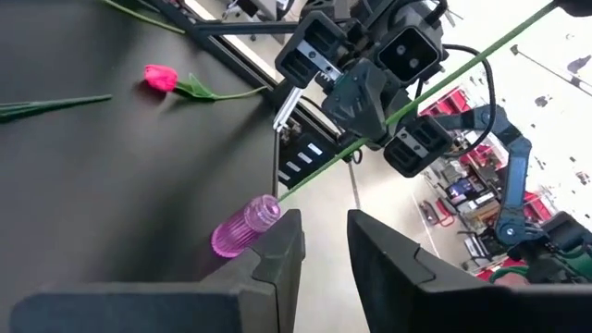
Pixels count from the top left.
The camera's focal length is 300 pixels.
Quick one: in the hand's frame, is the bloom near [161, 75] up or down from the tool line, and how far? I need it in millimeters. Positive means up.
36
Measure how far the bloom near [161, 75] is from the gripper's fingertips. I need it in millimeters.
416
